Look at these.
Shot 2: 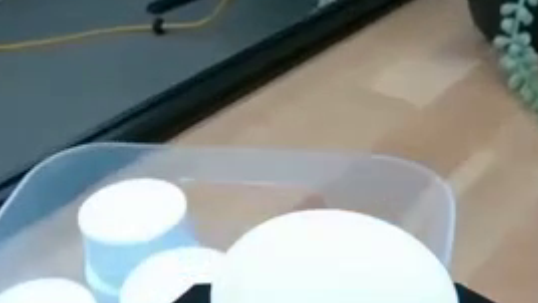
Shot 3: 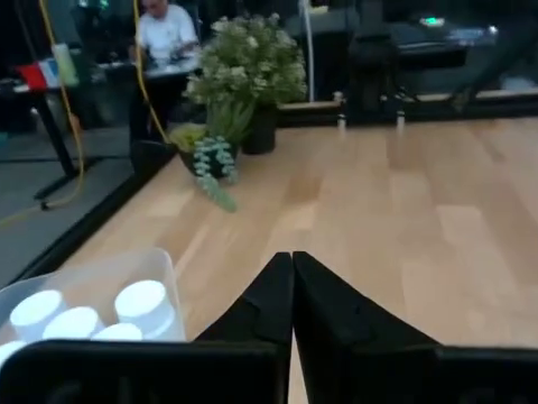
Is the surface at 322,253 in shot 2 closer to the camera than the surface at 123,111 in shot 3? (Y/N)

Y

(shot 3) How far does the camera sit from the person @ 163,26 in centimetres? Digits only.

239.9

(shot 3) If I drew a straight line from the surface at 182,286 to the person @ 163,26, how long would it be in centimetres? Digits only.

247.4

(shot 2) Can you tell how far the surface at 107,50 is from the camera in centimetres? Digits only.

260.6

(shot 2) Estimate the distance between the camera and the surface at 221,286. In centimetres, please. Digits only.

9.5

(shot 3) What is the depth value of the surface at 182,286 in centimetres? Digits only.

36.6

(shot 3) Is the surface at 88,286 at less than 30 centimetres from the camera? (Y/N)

N

